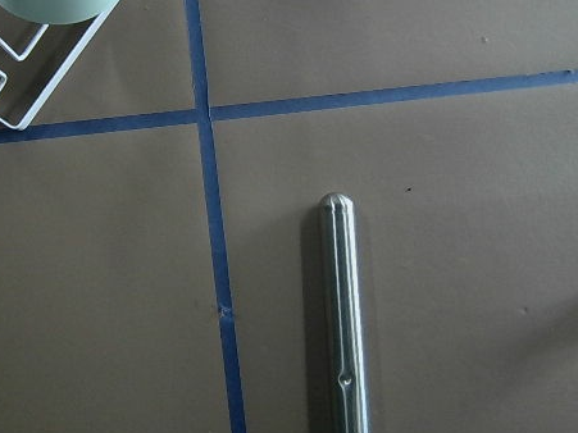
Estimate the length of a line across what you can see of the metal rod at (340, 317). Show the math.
Real size ≈ 2.1 cm
Opposite edges: (328, 318), (360, 316)
Apparent size = sqrt((360 - 328)^2 + (318 - 316)^2) = 32 px
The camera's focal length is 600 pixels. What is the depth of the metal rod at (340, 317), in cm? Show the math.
Distance from the camera = focal length * real size / apparent size = 600 * 2.1 / 32 = 39.4 cm
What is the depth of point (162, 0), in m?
0.41
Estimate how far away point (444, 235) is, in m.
0.41
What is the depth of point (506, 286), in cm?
41.1
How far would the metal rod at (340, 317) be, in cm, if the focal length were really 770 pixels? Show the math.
Distance from the camera = focal length * real size / apparent size = 770 * 2.1 / 32 = 50.5 cm
